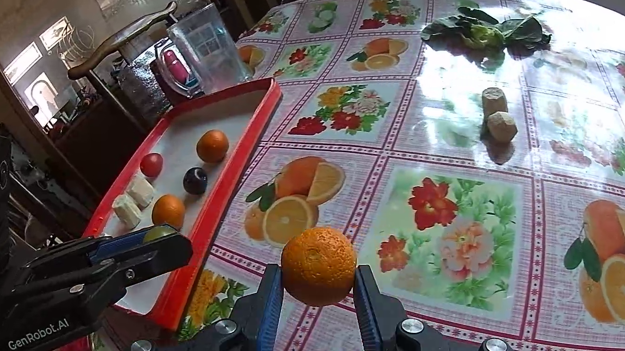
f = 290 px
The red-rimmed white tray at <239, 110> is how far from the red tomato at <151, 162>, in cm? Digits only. 13.5
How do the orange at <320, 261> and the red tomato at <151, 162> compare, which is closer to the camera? orange
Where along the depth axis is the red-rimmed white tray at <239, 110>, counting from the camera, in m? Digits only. 0.356
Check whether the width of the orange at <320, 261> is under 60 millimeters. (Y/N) Y
